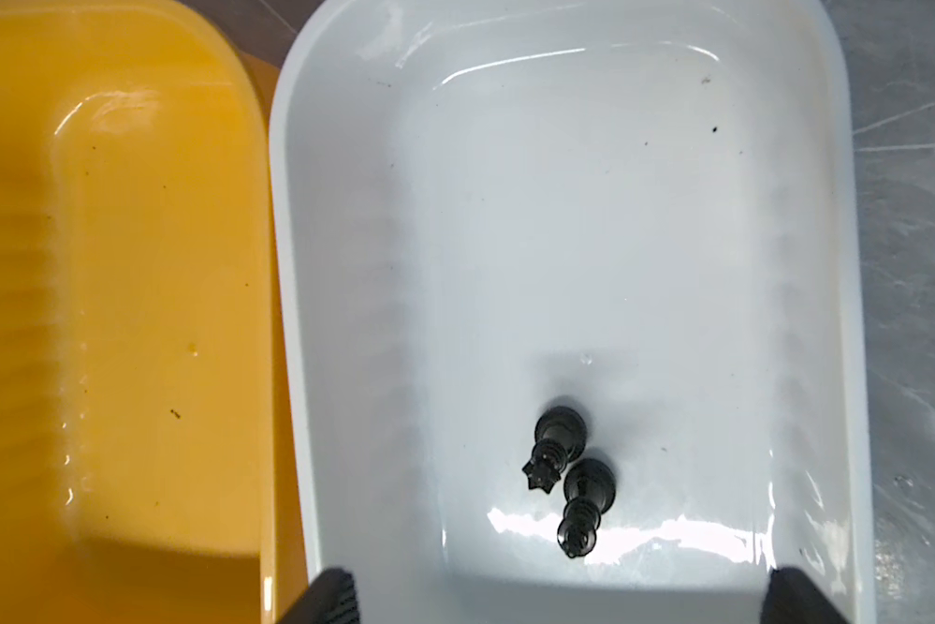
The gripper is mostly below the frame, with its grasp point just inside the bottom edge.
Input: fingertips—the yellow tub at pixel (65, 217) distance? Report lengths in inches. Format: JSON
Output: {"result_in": 11.5}
